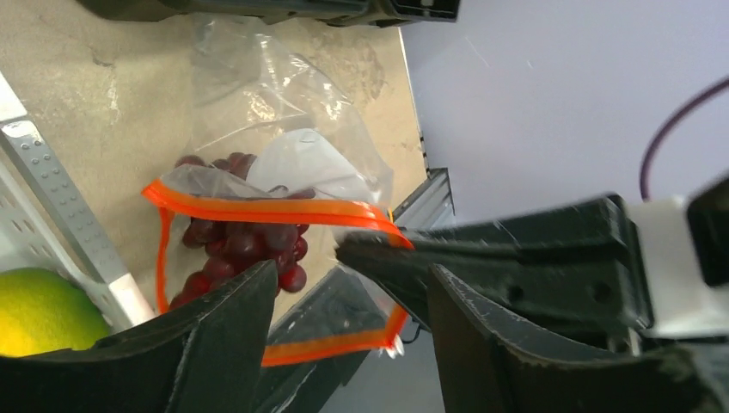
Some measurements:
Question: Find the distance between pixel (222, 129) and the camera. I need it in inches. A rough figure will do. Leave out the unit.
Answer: 12

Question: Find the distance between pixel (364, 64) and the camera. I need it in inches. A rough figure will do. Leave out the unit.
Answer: 19

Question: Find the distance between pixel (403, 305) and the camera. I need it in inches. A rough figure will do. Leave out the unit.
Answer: 7

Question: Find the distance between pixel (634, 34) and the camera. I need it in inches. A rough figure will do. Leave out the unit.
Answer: 19

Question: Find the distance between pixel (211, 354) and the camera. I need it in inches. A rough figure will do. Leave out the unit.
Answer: 3

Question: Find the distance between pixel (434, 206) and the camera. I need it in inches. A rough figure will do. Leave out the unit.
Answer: 26

